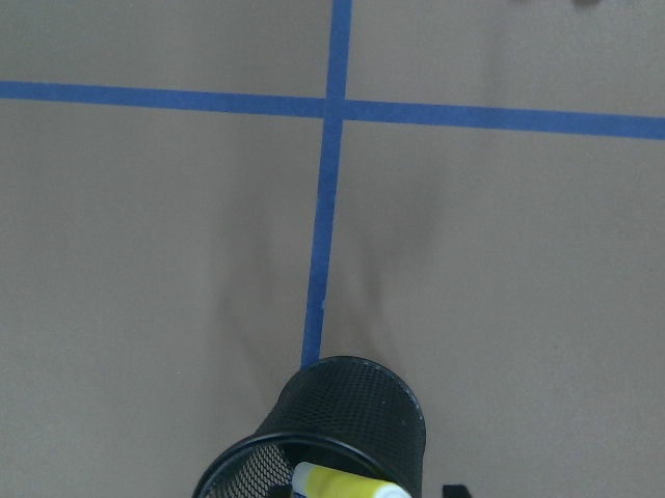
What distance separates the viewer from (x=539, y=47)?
0.745ft

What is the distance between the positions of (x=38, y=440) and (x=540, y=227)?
0.32m

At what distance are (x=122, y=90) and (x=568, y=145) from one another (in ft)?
0.78

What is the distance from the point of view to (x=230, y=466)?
0.18 m

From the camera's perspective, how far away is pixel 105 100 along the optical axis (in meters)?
0.27

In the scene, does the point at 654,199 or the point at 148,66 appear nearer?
the point at 654,199

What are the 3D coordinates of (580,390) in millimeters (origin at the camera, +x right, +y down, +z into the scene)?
(122, 69, 238)

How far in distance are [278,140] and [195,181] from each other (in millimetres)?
52

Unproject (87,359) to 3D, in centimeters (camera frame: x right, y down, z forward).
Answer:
(-14.6, 6.5, 28.8)

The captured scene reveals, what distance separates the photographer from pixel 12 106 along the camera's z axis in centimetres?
28.2

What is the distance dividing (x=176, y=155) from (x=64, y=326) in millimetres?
125

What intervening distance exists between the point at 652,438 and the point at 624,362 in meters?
0.04

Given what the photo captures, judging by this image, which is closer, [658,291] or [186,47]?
[658,291]

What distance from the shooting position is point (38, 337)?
293 mm

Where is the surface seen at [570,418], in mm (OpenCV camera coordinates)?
(119, 84, 240)

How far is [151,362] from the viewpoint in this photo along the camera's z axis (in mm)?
280

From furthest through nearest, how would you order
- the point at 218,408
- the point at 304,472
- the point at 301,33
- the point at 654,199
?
1. the point at 218,408
2. the point at 301,33
3. the point at 654,199
4. the point at 304,472

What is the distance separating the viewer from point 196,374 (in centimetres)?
27.6

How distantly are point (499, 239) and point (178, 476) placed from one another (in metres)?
0.23

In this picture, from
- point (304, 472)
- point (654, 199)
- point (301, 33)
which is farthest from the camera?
point (301, 33)

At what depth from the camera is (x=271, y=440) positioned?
17.6cm

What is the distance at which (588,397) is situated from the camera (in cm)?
23.8

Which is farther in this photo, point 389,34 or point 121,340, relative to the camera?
point 121,340
